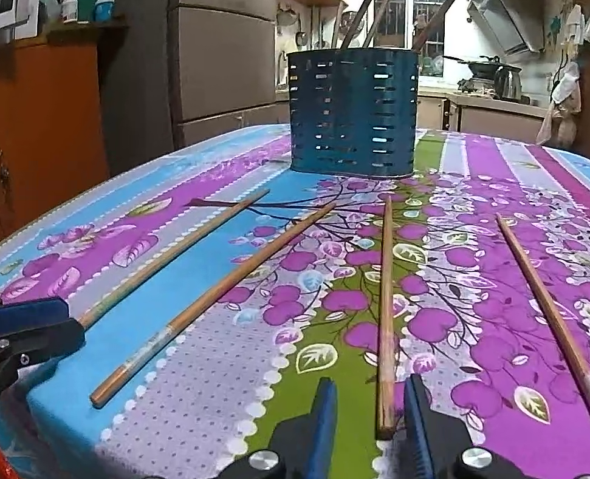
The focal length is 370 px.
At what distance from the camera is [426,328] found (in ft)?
0.525

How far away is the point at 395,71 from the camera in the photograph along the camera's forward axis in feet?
1.101

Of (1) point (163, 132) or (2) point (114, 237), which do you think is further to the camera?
(1) point (163, 132)

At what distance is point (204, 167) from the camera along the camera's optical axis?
508 millimetres

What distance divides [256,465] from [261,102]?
1.394 m

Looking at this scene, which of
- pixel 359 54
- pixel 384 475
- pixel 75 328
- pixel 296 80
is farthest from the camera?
pixel 296 80

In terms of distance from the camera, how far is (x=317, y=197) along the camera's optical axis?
0.341 m

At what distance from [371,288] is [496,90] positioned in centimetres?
210.5

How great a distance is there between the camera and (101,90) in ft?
3.473

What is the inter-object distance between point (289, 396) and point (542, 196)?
0.342 m

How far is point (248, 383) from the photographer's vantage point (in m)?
0.141

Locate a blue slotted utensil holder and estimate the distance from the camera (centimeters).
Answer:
[353,111], 37.0 centimeters

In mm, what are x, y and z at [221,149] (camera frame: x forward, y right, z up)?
(631, -131, 157)

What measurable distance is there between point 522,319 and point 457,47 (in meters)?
3.665

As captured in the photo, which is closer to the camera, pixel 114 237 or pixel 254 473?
pixel 254 473

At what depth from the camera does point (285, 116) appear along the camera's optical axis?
186.4 centimetres

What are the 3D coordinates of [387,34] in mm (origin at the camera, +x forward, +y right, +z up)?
(3194, 786, 2053)

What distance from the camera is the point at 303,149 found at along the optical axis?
41.6cm
